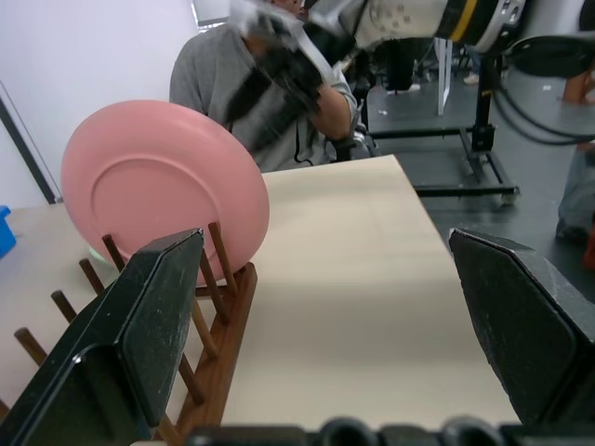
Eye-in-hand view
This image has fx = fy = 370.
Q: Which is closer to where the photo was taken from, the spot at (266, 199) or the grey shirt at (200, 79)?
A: the spot at (266, 199)
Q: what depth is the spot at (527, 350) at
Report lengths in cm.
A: ~7.0 cm
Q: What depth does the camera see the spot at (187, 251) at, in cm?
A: ~9.1 cm
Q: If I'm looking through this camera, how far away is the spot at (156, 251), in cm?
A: ~7.9 cm
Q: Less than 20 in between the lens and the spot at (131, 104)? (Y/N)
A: Y
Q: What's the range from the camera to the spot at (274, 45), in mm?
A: ~314 mm
